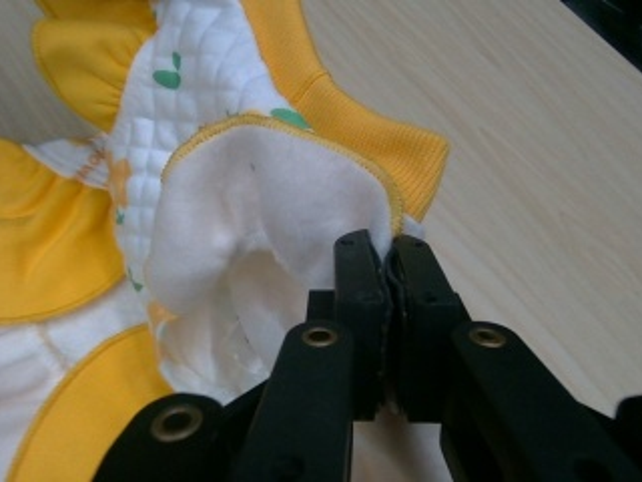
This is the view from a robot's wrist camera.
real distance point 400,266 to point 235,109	6.8 centimeters
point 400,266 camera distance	8.7 centimeters
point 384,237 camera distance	9.6 centimeters
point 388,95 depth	28.1 centimeters
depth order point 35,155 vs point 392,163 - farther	point 35,155
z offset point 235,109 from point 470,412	6.1 centimeters
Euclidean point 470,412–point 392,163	5.9 centimeters
